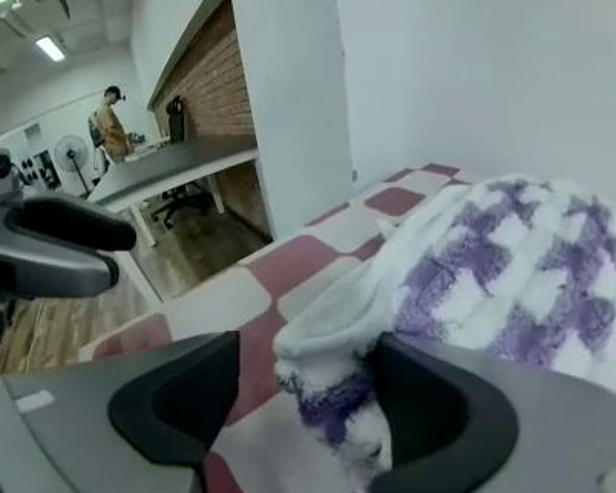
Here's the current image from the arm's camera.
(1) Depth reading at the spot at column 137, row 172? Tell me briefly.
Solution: Around 93.1 cm.
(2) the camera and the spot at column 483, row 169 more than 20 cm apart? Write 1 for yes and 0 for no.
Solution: 1
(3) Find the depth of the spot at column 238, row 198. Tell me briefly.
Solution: Depth: 171.9 cm.
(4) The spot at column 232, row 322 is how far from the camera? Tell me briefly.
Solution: The camera is 18.6 cm from the spot at column 232, row 322.
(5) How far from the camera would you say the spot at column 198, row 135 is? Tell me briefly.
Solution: About 184.8 cm from the camera.
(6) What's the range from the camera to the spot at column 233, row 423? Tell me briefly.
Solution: Somewhere near 12.3 cm.
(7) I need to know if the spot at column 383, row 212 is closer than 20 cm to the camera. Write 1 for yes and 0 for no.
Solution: 0
